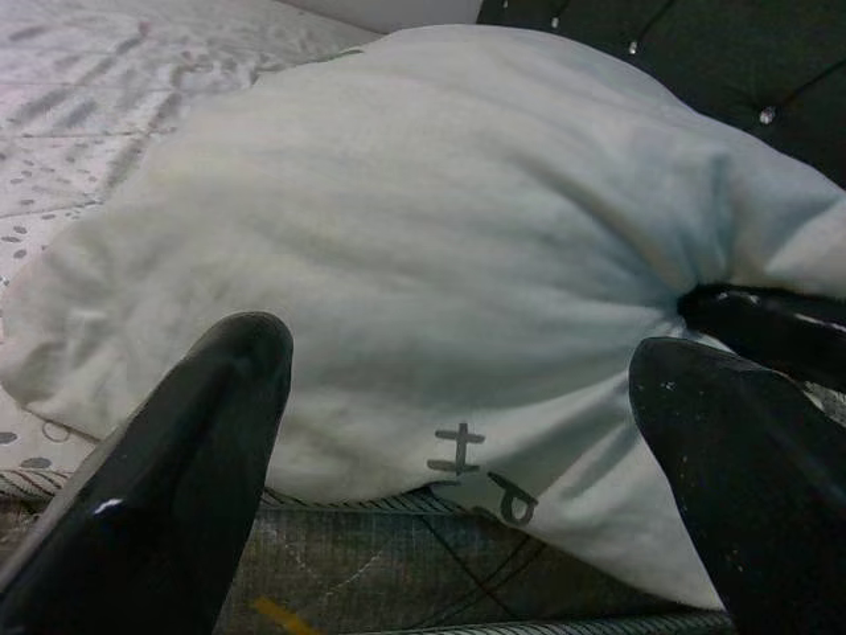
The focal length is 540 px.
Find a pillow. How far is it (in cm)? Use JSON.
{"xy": [436, 253], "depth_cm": 18.5}
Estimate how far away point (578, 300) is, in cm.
18.8
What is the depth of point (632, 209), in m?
0.185
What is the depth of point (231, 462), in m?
0.072
